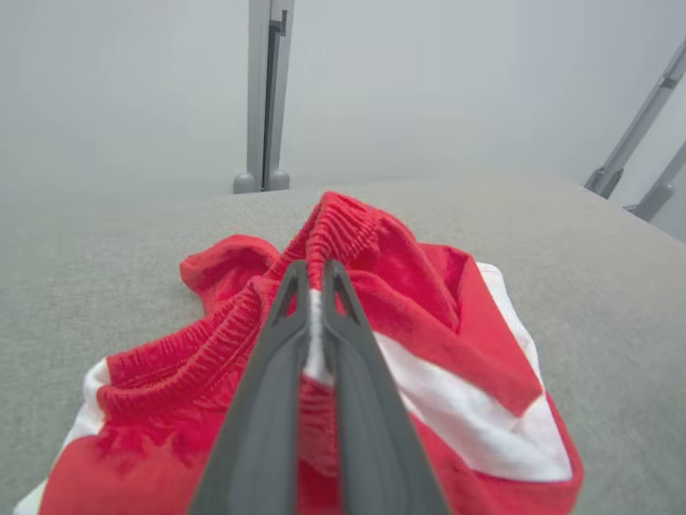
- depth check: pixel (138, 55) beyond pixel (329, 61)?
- no
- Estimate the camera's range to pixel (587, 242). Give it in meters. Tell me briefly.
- 0.37 m, roughly.
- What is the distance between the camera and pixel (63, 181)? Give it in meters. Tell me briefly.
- Depth: 0.50 m.
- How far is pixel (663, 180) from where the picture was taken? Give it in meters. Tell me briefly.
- Its depth is about 0.97 m.
